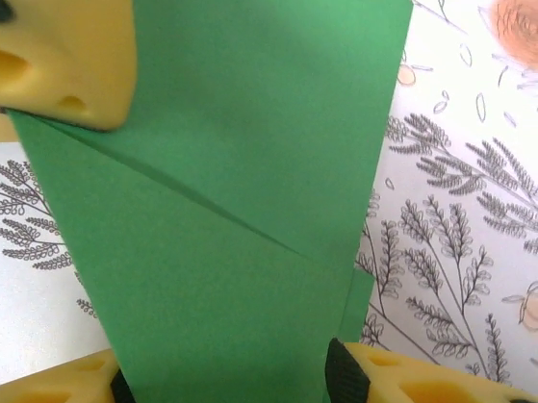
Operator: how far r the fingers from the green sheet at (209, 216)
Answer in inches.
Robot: 1.4
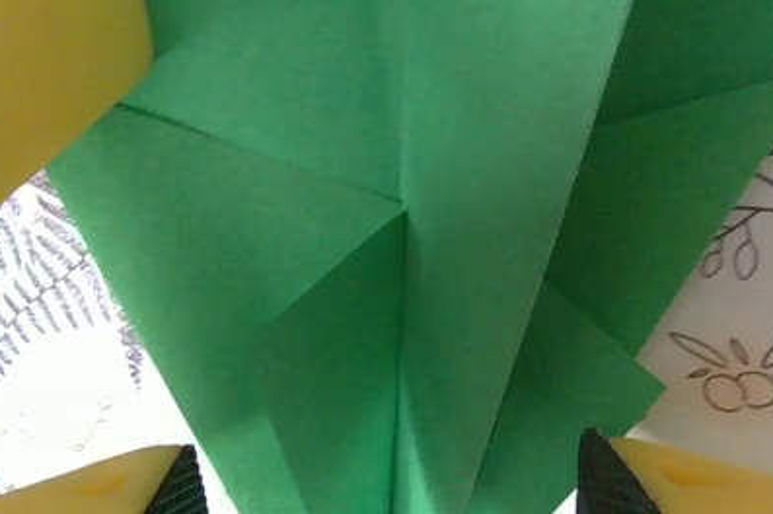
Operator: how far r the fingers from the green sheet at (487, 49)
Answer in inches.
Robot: 2.1
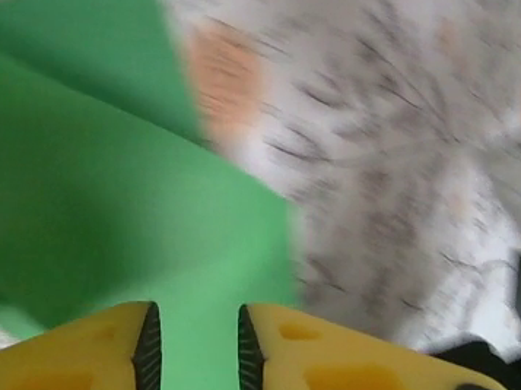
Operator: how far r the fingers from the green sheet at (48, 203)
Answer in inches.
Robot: 1.4
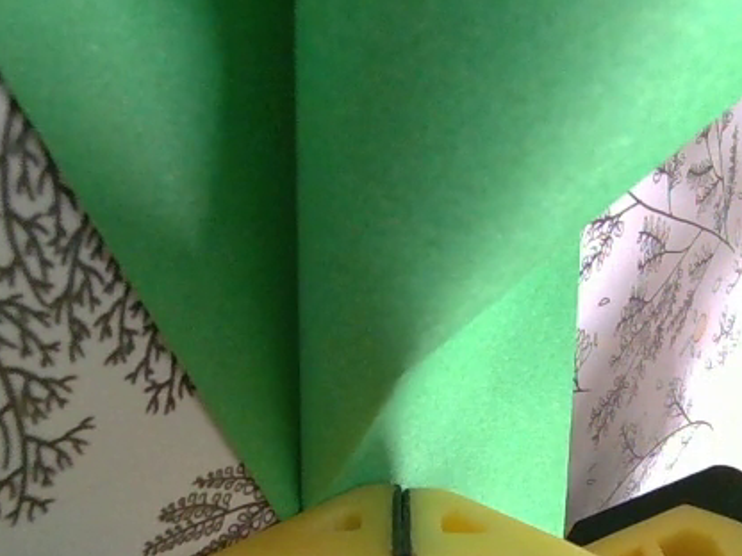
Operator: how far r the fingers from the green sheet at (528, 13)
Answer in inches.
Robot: 2.7
